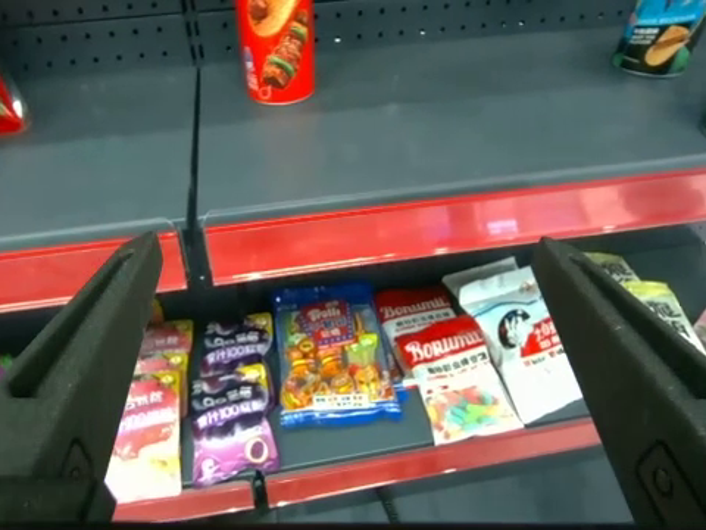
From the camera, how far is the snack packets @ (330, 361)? Approximately 678 millimetres
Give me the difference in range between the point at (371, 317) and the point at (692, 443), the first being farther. Approximately 657 millimetres
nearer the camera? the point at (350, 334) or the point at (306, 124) The point at (306, 124)
